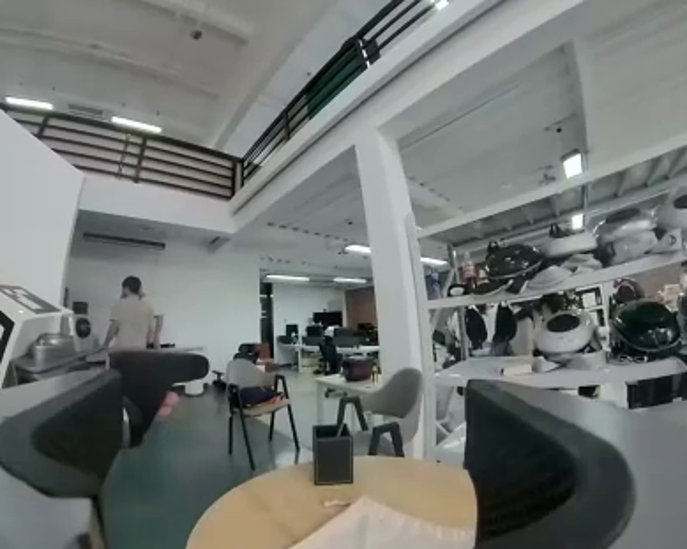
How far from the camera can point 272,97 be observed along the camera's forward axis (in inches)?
187.24

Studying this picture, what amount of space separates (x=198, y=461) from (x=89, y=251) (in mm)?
3384

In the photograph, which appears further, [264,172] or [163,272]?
[163,272]

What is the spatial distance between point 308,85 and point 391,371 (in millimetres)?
3034

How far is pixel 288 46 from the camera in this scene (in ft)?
9.98

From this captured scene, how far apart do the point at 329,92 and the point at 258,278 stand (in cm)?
359.5

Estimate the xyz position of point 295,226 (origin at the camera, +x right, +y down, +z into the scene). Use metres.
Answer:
(-0.763, -0.778, 4.263)

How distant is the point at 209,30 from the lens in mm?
3227

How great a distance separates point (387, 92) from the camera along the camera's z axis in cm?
166.3

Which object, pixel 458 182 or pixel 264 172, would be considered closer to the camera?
pixel 264 172

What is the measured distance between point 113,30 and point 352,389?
670.3 cm

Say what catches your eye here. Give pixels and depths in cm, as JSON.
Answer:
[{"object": "pen holder", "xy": [331, 454], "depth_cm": 56.4}]

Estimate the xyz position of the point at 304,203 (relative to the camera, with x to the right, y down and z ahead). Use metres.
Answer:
(-0.496, -0.934, 3.428)

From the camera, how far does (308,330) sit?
6272mm

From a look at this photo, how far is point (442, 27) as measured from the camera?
49.07 inches

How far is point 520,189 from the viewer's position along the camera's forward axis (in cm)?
287.8

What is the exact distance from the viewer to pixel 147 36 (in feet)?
9.41

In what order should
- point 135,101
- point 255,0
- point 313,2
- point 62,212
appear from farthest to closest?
point 135,101 > point 255,0 > point 313,2 > point 62,212
